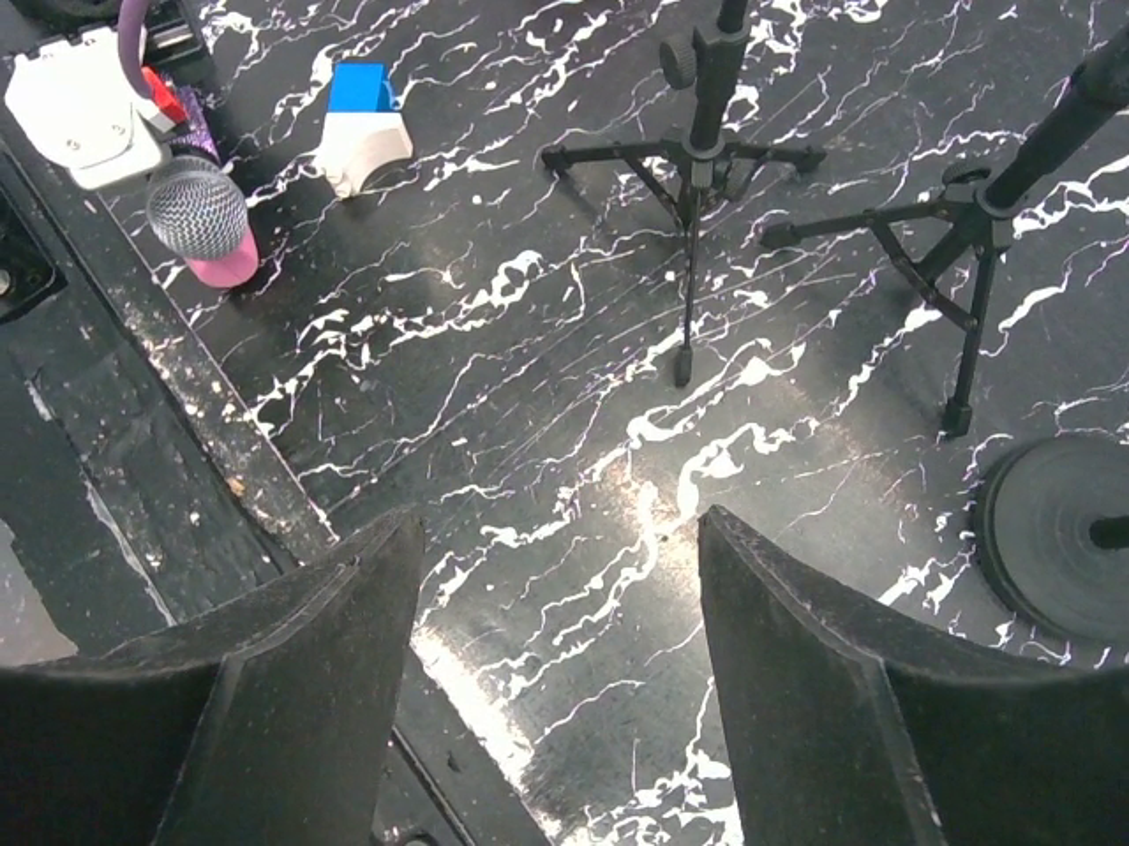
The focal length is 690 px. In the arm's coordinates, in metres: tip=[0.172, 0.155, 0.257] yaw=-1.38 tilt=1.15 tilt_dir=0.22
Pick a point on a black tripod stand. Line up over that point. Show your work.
Black tripod stand: pixel (715, 166)
Where the gripper would land: (584, 591)
Error right in the image ~ 0.071 m
Error up in the image ~ 0.213 m
Image right, in the arm's axes = (cos(yaw), sin(yaw)) = (cos(-1.38), sin(-1.38)) = (0.190, -0.982)
Image up, in the arm's axes = (-sin(yaw), cos(yaw)) = (0.982, 0.190)
Move = error right * image right + error up * image up = 0.071 * (0.190, -0.982) + 0.213 * (0.982, 0.190) = (0.223, -0.029) m
Target = tip + move = (0.172, 0.155) + (0.223, -0.029) = (0.395, 0.126) m
Distance to move = sqrt(0.223**2 + (-0.029)**2) = 0.225 m
Lined up before moving (within 0.02 m)? 0.225 >= 0.02, so no
